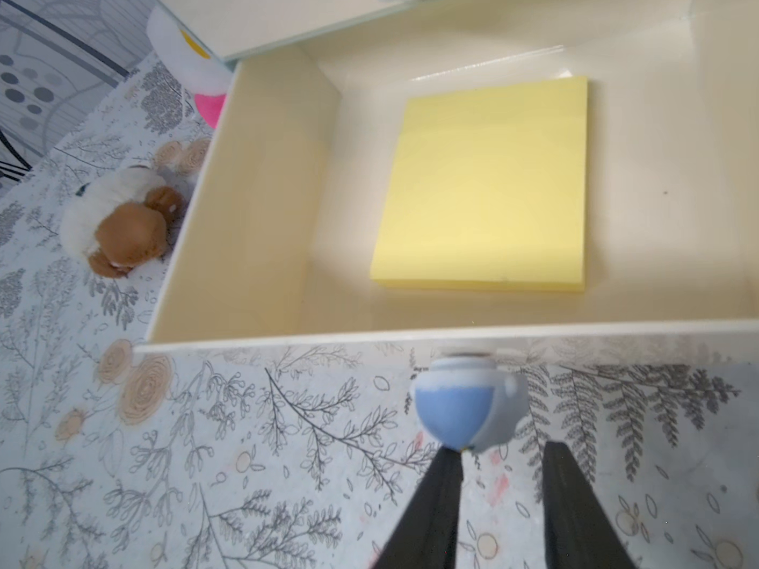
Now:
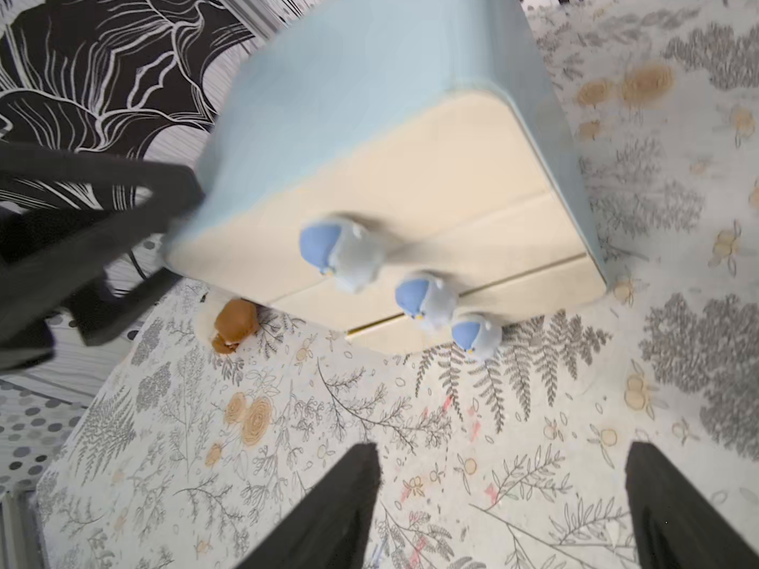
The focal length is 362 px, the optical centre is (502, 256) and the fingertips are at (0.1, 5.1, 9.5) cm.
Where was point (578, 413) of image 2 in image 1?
[676, 503]
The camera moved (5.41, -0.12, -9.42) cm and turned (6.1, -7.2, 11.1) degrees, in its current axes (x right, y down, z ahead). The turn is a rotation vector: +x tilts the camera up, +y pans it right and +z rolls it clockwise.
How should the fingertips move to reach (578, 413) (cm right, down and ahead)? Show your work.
Match in image 1: (676, 503)
Lens distortion: small
Corrected for the turn = (676, 503) rotated by (-6.1, 7.2, -11.1) degrees = (812, 538)
Shift in x = 812 - 578 = 234 px
Pixels from centre = 812 - 502 = 310 px
Depth = (focal length × move right - pixels from centre × move ahead) / shift = (362 × 5.41 - 310 × (-9.42)) / 234 = (1958.42 - (-2920.2)) / 234 = 4878.62 / 234 = 20.8 cm
Right of the camera ≈ 4.4 cm
Down from the camera ≈ 8.5 cm
Offset = (right, down, depth) - fingertips = (4.4, 8.5, 20.8) - (0.1, 5.1, 9.5) = (4.3, 3.4, 11.3) cm
Between the fingers? no
